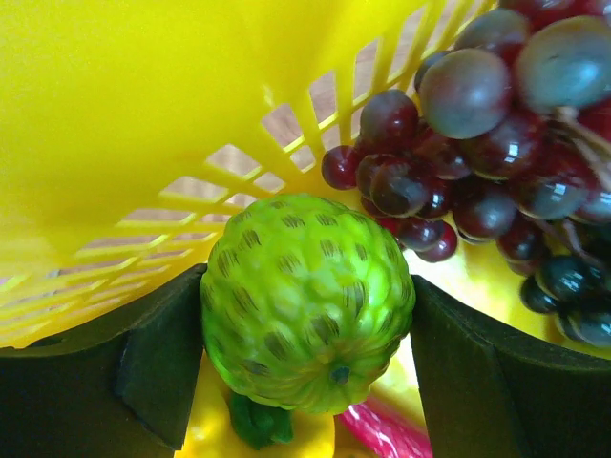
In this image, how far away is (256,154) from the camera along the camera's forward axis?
116mm

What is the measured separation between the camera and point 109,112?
63mm

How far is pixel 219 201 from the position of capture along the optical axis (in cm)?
13.7

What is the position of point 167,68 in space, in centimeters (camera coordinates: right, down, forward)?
(-2.4, -2.8, 6.2)

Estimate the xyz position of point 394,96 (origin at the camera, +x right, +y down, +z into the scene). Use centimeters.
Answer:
(2.8, -4.5, 12.4)

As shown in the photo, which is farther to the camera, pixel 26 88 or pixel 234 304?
pixel 234 304

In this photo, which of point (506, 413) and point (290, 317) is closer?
point (506, 413)

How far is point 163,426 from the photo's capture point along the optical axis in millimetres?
99

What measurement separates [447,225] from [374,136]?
59 mm

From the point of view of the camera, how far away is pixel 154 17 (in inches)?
2.05

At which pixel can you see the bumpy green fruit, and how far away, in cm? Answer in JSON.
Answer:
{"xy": [305, 296], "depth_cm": 9.9}

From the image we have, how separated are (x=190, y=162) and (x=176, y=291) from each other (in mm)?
41

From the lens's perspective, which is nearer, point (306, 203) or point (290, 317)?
point (290, 317)

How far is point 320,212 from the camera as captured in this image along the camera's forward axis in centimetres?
11.4

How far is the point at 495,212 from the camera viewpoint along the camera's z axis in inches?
4.84

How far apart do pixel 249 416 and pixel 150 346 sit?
5.8cm

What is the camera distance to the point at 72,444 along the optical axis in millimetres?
65

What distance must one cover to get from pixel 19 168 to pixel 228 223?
0.213 feet
